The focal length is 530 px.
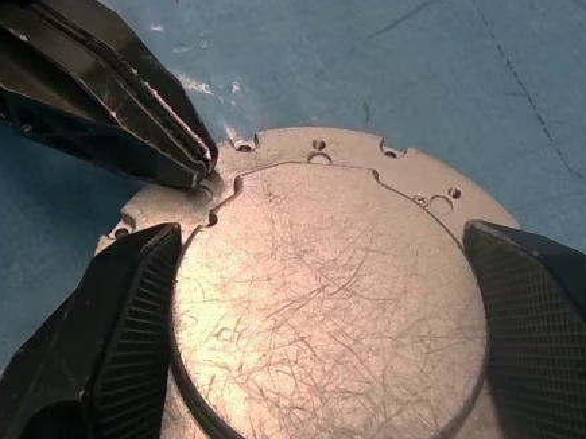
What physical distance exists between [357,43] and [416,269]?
116mm

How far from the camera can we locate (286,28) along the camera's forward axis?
19.2 cm

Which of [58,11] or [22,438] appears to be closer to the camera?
[22,438]

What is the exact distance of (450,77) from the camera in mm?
184

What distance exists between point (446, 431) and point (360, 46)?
0.462 ft

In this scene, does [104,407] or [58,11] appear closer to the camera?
[104,407]

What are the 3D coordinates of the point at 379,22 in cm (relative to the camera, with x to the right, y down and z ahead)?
(3.2, -7.3, 19.5)

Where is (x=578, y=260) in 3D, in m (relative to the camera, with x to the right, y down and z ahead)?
(0.042, 0.006, 0.080)

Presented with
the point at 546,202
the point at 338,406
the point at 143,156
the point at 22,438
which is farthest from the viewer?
the point at 546,202

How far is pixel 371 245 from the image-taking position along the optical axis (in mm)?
102

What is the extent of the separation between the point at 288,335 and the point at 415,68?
0.127 metres

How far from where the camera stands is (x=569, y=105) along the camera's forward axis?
18.1cm

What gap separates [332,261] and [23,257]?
0.092m

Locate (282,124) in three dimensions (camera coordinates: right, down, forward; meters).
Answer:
(-0.003, -0.031, 0.172)

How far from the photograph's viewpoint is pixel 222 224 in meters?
0.102

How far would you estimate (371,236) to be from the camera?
10.3cm

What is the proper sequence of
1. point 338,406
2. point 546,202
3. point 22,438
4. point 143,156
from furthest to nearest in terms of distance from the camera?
point 546,202 > point 143,156 > point 338,406 > point 22,438

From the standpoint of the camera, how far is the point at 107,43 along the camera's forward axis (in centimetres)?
10.8

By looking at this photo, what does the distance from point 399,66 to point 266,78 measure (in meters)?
0.047

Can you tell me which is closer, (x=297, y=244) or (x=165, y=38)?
(x=297, y=244)

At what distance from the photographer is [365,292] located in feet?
0.315

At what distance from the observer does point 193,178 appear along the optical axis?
0.104m
